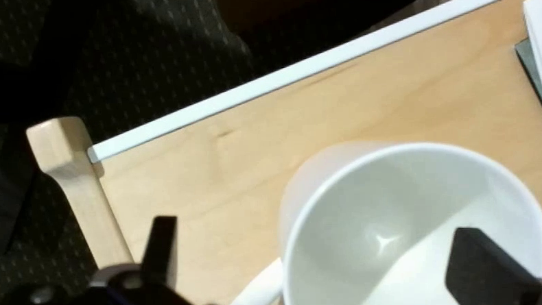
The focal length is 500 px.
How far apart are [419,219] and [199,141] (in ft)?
0.40

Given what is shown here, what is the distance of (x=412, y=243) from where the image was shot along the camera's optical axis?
0.886ft

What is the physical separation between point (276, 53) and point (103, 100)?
34.4 centimetres

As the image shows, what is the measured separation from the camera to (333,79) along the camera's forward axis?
26.9 centimetres

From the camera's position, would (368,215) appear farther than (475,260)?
Yes

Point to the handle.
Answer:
[258, 291]

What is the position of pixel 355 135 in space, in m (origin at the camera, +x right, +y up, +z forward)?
(0.044, 0.009, 0.272)

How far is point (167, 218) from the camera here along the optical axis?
14.8 centimetres

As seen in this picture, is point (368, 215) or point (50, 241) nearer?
point (368, 215)

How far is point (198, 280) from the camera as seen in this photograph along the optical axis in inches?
10.89

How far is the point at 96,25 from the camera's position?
941mm

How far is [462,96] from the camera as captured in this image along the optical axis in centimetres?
27.3

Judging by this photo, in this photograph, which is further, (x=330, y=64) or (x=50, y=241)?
(x=50, y=241)

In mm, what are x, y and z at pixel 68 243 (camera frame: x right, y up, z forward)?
(-404, -182, 966)

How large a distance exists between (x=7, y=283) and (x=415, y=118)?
3.156ft

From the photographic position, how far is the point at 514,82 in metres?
0.27

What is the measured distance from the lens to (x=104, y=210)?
0.878 feet

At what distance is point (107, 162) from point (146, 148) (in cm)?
2.3
